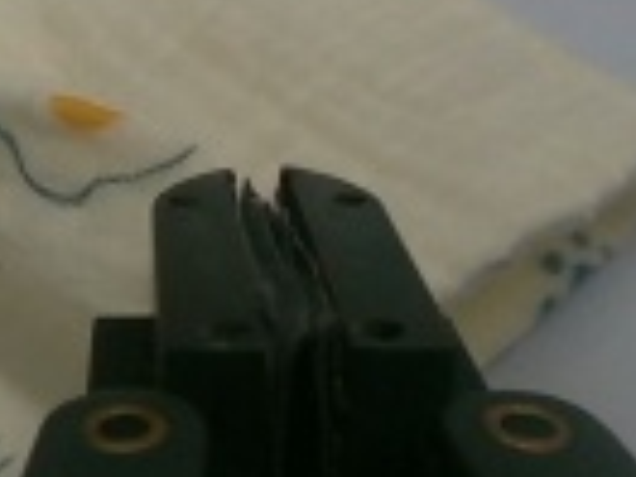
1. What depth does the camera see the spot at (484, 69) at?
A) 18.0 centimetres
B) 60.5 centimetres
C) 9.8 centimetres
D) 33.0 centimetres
A
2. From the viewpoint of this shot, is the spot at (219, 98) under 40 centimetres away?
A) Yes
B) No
A
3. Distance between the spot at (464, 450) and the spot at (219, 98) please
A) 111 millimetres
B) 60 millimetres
A
